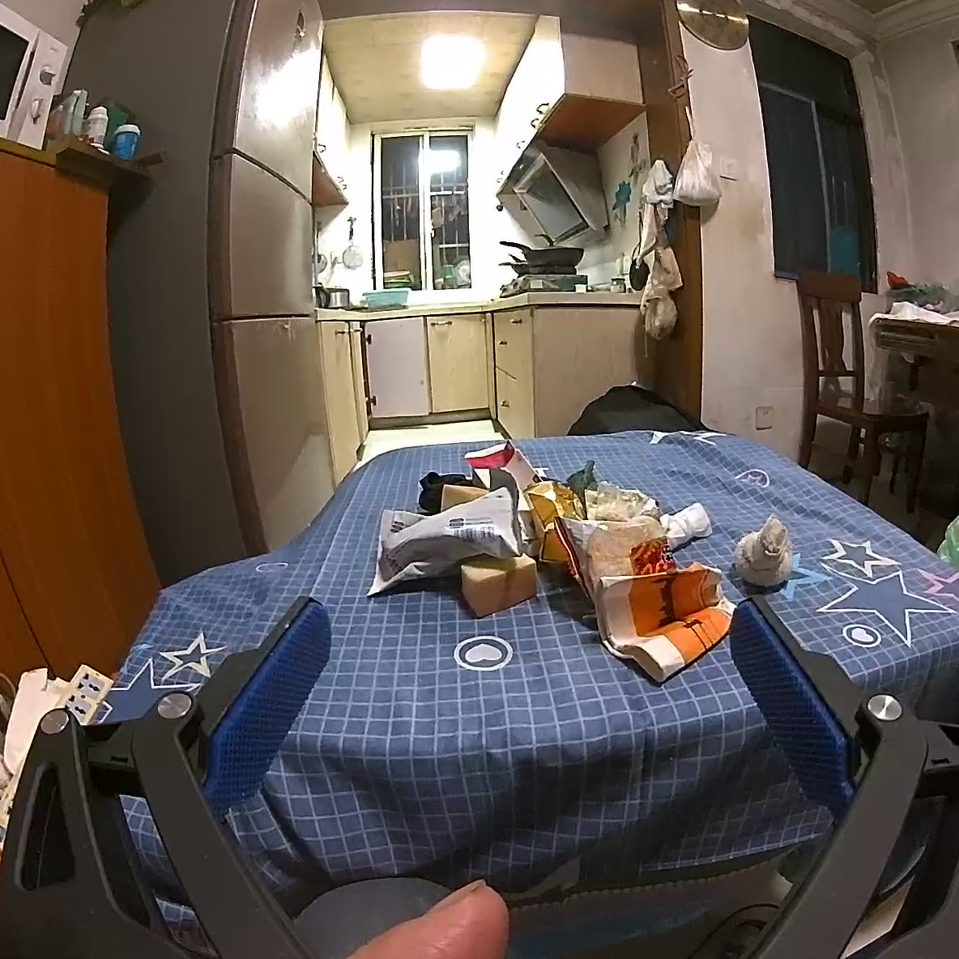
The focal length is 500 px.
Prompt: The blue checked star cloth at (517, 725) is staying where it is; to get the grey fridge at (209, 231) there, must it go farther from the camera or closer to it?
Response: Closer

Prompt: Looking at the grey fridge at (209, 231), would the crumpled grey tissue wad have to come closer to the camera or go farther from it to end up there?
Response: Farther

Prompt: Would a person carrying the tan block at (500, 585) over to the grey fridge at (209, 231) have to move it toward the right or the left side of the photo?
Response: Left

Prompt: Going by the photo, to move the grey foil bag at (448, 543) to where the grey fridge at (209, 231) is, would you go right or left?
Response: Left

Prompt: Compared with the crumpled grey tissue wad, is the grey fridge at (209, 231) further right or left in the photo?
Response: Left

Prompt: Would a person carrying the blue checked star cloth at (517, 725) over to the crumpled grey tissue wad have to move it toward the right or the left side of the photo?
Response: Right

